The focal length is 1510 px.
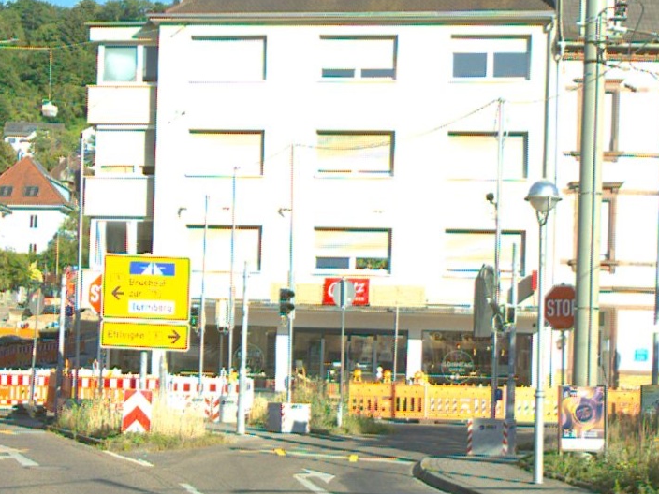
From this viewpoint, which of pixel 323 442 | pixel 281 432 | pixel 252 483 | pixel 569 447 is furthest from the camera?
pixel 281 432

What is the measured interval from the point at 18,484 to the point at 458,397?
82.6 feet

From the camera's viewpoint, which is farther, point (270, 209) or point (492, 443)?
point (270, 209)

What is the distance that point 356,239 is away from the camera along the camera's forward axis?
162ft

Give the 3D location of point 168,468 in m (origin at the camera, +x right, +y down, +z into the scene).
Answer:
(-2.30, 3.03, 21.52)

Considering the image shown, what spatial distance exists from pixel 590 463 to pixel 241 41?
3210 cm

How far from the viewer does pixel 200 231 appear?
4975 centimetres

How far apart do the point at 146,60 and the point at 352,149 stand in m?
7.64

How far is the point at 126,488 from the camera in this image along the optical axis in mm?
18377

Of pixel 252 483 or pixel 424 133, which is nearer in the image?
pixel 252 483

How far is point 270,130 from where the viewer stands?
49672mm

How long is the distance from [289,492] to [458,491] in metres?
2.33

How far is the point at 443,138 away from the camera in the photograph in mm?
49191

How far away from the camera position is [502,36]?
1949 inches

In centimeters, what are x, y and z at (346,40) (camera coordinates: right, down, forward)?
(54, -637, 4993)

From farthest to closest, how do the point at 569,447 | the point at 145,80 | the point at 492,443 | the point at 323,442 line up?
the point at 145,80, the point at 323,442, the point at 492,443, the point at 569,447

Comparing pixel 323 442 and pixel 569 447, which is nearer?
pixel 569 447

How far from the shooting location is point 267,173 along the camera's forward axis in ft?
163

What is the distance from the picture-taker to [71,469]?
2107 centimetres

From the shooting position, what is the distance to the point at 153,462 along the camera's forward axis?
2279 centimetres

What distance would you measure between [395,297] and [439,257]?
229cm

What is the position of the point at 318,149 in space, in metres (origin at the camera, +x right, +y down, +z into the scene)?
(-0.38, -3.02, 49.72)

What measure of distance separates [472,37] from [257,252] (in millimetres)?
9498
